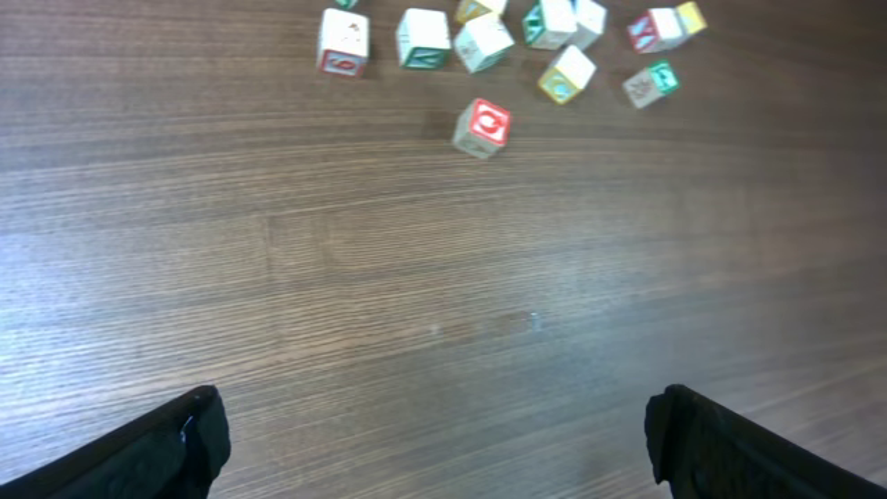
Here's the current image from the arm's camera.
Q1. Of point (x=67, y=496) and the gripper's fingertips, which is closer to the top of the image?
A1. the gripper's fingertips

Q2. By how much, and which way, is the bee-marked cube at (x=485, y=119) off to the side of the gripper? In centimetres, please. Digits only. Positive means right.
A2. 2.9

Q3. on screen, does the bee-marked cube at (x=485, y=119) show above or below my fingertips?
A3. above

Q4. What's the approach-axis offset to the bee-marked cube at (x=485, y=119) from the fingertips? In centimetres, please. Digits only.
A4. 26.8

